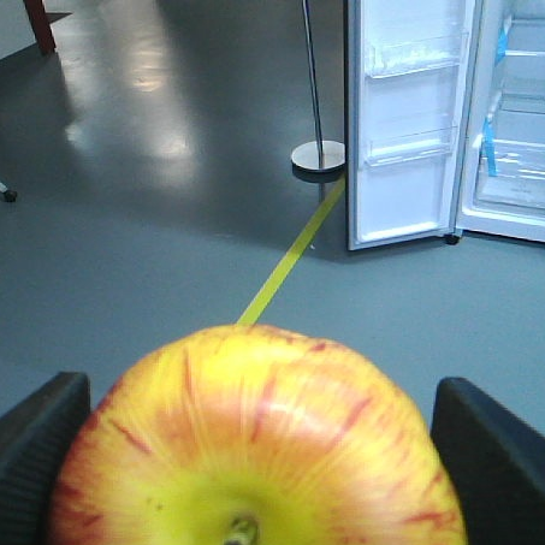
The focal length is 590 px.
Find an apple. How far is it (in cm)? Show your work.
Pixel: (258, 451)
Opposite edges: (70, 451), (436, 451)
Size in the image = 436 - 70 = 366 px
True size ≈ 5.9 cm
Distance from the camera = focal length * true size / size in the image = 590 * 5.9 / 366 = 9.5 cm
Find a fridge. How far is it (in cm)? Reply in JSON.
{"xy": [477, 96], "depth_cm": 179.9}
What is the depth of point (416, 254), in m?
2.072
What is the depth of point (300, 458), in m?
0.090
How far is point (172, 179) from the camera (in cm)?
269.0
